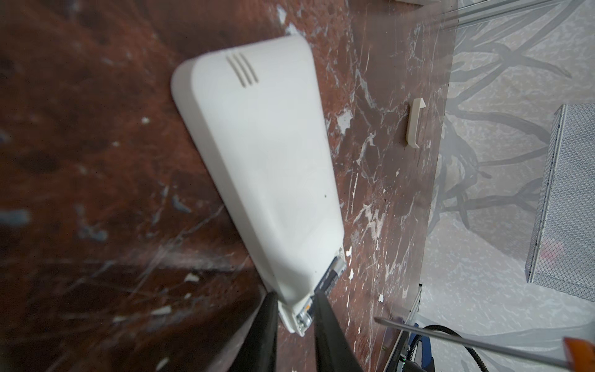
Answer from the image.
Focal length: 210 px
### If they were matching objects, which would take up more pixels in this wrist-camera shot, the battery at [332, 273] or the remote at [263, 161]?
The remote.

### If the lens is focused on the battery at [332, 273], should I tell the photographer to turn the focus farther or nearer to sharpen the remote at [263, 161]?
Nearer.

